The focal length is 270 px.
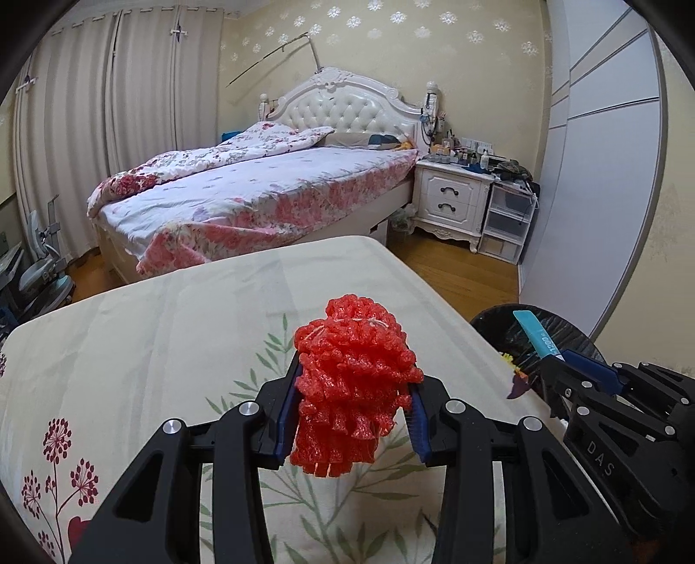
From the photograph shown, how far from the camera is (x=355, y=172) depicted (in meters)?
1.09

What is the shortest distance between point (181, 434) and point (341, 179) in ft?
3.50

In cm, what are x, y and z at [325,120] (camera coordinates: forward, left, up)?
(208.7, 24.7, 157.6)

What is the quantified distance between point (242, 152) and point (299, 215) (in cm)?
88.6

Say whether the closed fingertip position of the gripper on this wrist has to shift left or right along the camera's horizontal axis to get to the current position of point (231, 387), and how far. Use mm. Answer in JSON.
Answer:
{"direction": "left", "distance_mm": 95}

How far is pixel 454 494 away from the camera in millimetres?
45

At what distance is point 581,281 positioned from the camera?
0.55m

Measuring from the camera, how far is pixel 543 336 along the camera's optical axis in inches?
6.07

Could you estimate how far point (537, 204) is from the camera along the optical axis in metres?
1.38

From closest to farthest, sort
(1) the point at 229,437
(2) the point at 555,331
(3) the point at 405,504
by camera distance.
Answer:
(1) the point at 229,437, (3) the point at 405,504, (2) the point at 555,331

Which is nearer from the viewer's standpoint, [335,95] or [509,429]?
[509,429]

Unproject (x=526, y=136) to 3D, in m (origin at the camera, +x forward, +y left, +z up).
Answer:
(1.440, -1.328, 1.184)

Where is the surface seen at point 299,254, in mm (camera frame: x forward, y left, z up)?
(357, 71, 51)

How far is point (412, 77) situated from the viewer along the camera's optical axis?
161.9 centimetres

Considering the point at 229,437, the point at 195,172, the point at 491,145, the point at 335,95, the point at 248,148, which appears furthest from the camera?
the point at 335,95

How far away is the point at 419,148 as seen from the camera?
6.082ft

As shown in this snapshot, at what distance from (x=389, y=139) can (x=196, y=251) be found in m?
1.77

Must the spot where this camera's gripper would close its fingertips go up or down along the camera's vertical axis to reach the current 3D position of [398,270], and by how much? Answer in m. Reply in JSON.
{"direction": "up", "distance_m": 0.062}

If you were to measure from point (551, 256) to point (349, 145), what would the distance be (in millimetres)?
1536

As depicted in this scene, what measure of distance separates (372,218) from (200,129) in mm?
2539

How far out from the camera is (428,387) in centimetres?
8.9

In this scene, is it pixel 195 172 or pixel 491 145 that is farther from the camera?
pixel 491 145

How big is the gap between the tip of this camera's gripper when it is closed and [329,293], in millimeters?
163

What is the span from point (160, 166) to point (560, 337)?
2097 mm

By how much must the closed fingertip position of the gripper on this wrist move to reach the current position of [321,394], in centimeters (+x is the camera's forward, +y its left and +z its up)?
(-5.0, 1.0, 0.2)

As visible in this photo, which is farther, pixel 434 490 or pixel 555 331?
pixel 555 331

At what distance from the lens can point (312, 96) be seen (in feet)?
6.67
